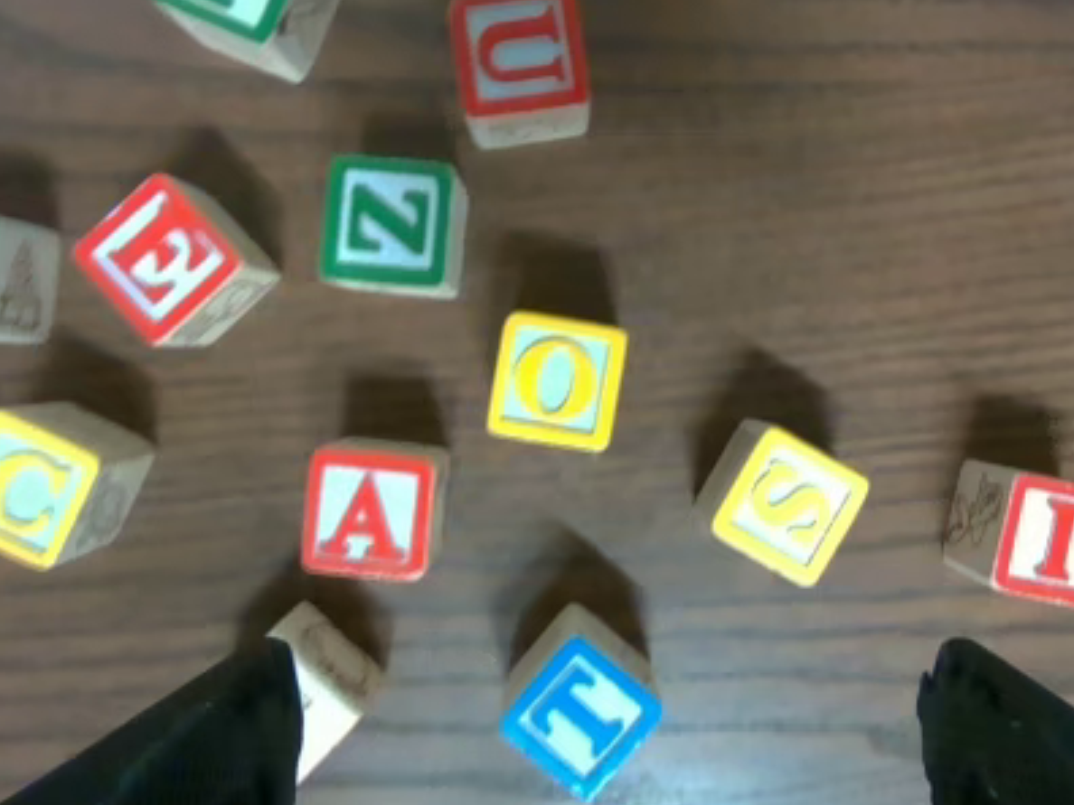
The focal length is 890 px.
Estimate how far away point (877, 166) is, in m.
0.243
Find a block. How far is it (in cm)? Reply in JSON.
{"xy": [581, 719], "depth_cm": 21.2}
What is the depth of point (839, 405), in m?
0.244
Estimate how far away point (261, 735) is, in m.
0.087
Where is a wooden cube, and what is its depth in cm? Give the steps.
Pixel: (39, 500)
Endpoints: (9, 556), (81, 411)
Span in the image = sqrt((81 - 9)^2 + (556 - 411)^2) = 162 px
True span: about 3.8 cm
Distance = focal length * true span / span in the image = 890 * 3.8 / 162 = 20.9 cm
